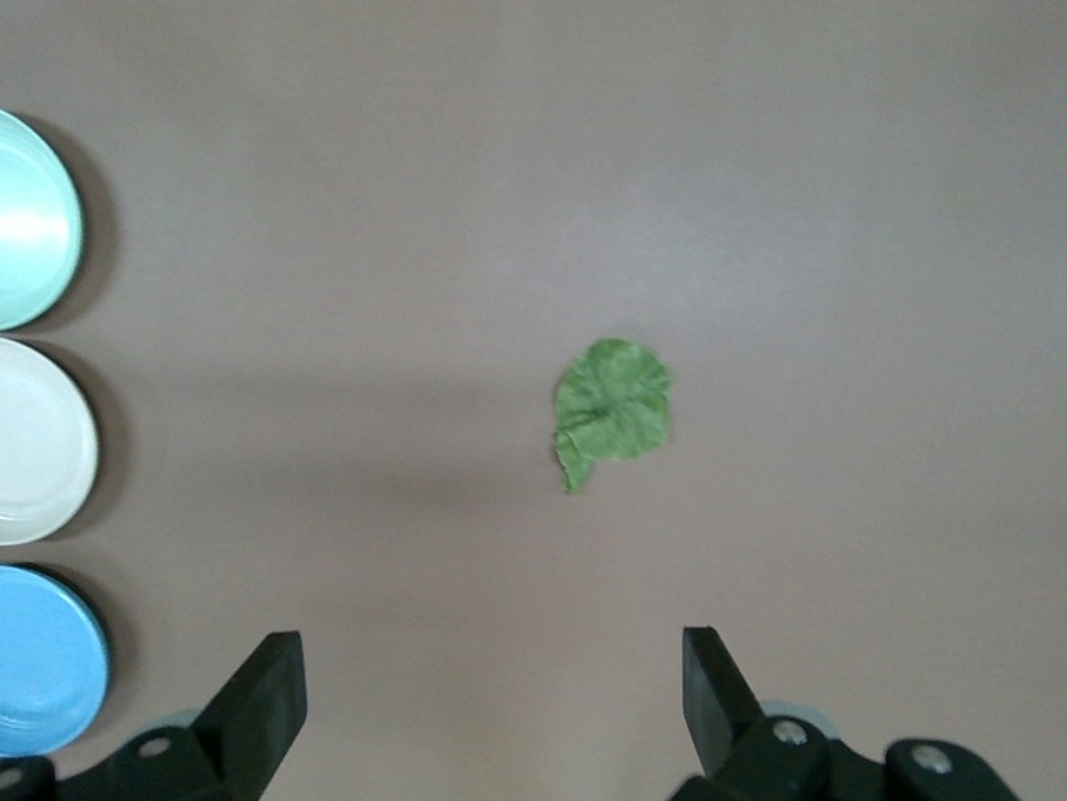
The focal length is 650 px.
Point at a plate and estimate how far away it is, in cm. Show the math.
Pixel: (39, 199)
Opposite edges: (41, 139), (41, 312)
Span in the image = 312 - 139 = 173 px
Physical span ≈ 15.1 cm
Depth = focal length * physical span / span in the image = 650 * 15.1 / 173 = 56.7 cm
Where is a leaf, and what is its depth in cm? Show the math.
Pixel: (612, 413)
Opposite edges: (613, 339), (613, 459)
Span in the image = 459 - 339 = 120 px
Physical span ≈ 11.0 cm
Depth = focal length * physical span / span in the image = 650 * 11.0 / 120 = 59.6 cm
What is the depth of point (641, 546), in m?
0.61
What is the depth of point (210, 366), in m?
0.60
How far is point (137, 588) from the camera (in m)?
0.63
